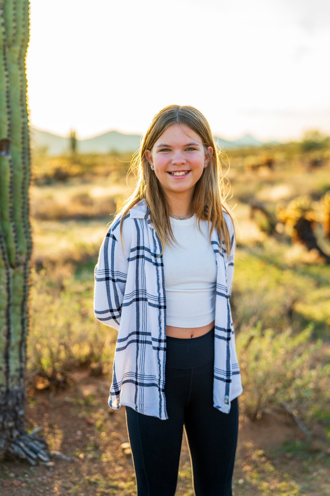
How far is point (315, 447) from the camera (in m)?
3.520
